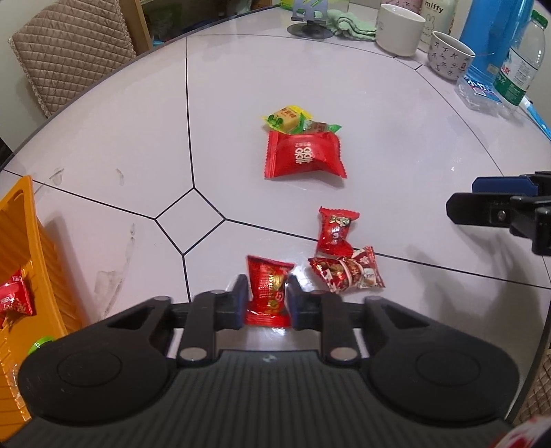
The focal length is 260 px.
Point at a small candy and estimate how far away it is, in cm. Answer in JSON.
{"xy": [268, 288], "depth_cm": 15.4}
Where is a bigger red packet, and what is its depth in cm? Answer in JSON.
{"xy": [303, 155], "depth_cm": 20.6}
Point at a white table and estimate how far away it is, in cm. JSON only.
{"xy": [396, 165], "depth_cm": 23.1}
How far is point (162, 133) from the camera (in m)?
0.26
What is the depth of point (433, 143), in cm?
24.8
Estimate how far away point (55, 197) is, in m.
0.23
